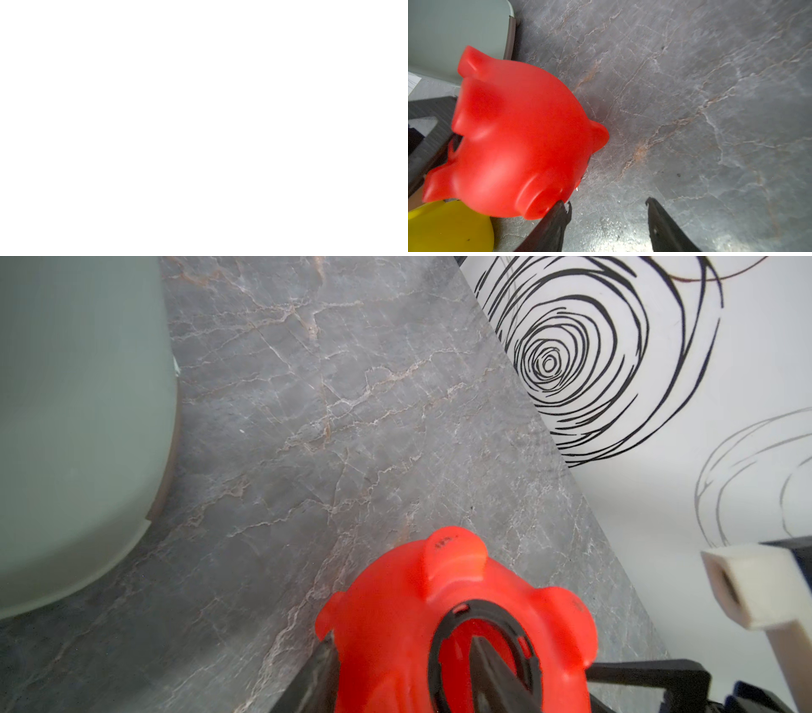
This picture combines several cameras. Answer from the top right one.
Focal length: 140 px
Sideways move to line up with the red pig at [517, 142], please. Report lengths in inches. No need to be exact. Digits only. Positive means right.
-2
